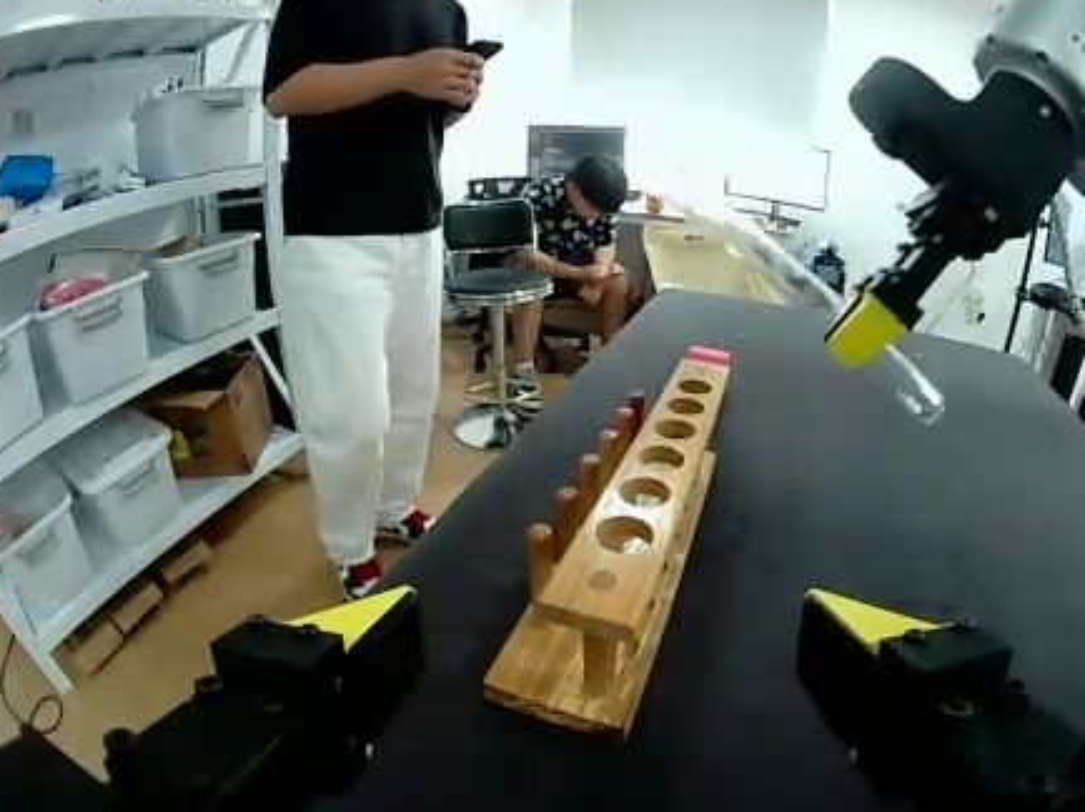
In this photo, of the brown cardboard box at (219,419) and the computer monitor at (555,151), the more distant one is the computer monitor.
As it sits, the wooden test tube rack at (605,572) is 8.5 cm tall.
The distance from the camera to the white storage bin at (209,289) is 102.9 cm.
